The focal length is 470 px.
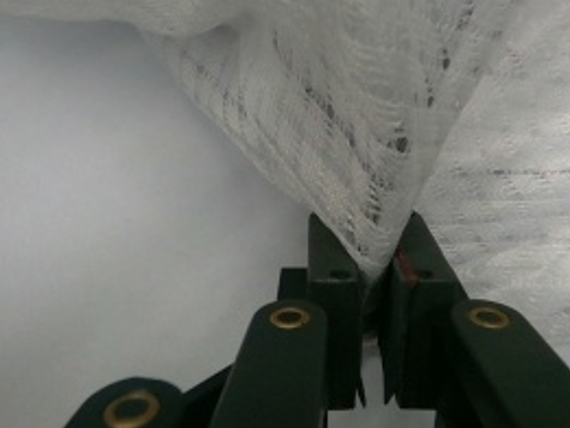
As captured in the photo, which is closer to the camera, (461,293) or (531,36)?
(461,293)

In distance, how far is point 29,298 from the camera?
12.3 cm

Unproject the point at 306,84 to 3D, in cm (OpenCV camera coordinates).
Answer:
(0.4, -2.3, 8.4)

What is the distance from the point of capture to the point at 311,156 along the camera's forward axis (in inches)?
3.33

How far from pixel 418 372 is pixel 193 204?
73 millimetres

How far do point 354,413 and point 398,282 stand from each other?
4.3 cm

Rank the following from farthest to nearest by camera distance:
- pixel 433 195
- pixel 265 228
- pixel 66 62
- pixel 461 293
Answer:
1. pixel 66 62
2. pixel 265 228
3. pixel 433 195
4. pixel 461 293

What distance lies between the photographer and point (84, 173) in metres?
0.131

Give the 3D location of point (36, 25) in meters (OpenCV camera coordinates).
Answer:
(-0.076, -0.058, 0.148)

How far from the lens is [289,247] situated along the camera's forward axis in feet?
0.383

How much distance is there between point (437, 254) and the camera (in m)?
0.078

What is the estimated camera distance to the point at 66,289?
122mm

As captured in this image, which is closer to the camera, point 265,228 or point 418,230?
point 418,230

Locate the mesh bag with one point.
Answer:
[551, 145]

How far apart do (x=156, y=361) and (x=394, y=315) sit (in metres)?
0.063

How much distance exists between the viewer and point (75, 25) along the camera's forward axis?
14.7 cm

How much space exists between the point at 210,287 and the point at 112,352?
2.8 centimetres

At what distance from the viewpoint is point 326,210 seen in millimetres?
84
